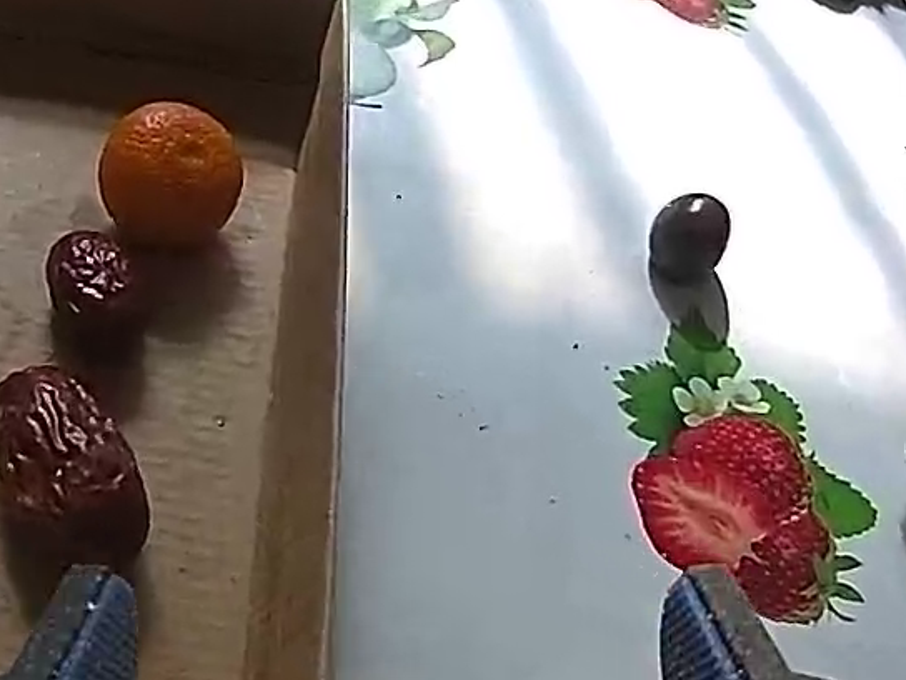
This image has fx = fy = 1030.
**Question:** Which side should I shove the small orange at (169,164) from, left or right, so it slides out of the frame across the more distant side edge?
a: right
b: left
**Answer:** b

**Question:** If I push the small orange at (169,164) from its right side, will it move toward the centre or away from the centre of the photo?
a: away from the centre
b: toward the centre
**Answer:** a

